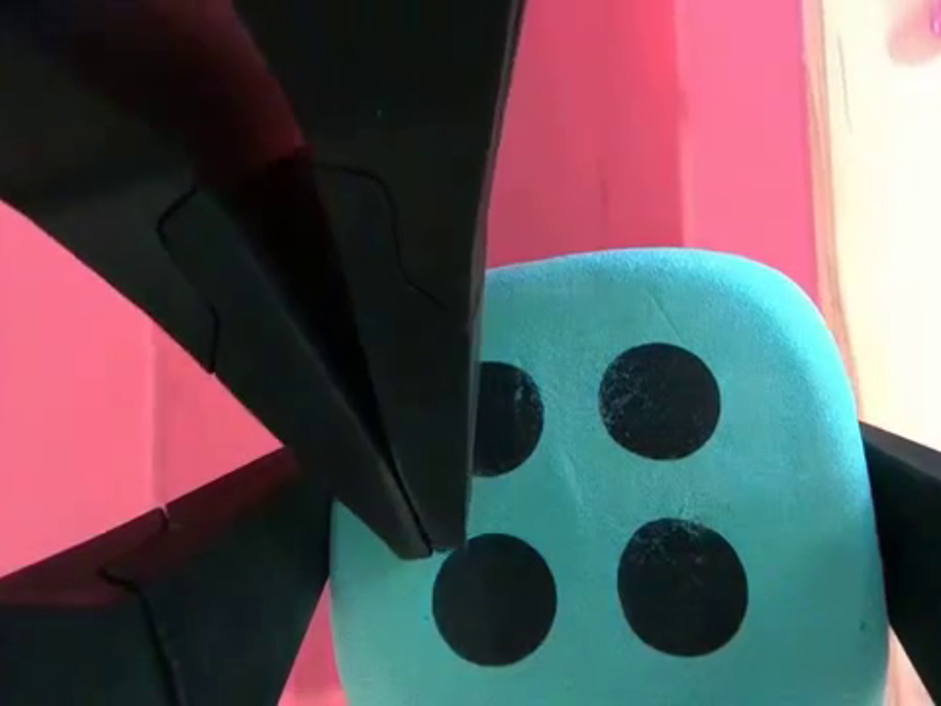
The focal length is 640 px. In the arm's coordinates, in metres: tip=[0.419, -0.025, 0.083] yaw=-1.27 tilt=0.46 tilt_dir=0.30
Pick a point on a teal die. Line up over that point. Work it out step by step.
Teal die: pixel (602, 512)
Going straight down, the gripper lands at: (603, 458)
Offset right in the picture ≈ -0.003 m
Offset up in the picture ≈ -0.005 m
Picture right, in the arm's axes = (cos(yaw), sin(yaw)) = (cos(-1.27), sin(-1.27)) = (0.296, -0.955)
Picture up, in the arm's axes = (-sin(yaw), cos(yaw)) = (0.955, 0.296)
Move = offset right · picture right + offset up · picture up = -0.003 · (0.296, -0.955) + (-0.005) · (0.955, 0.296) = (-0.006, 0.001) m
New position = tip + move = (0.419, -0.025) + (-0.006, 0.001) = (0.413, -0.024) m
Length of the move = √((-0.006)² + 0.001²) = 0.006 m
Already lined up (within 0.02 m)? 0.006 < 0.02, so yes
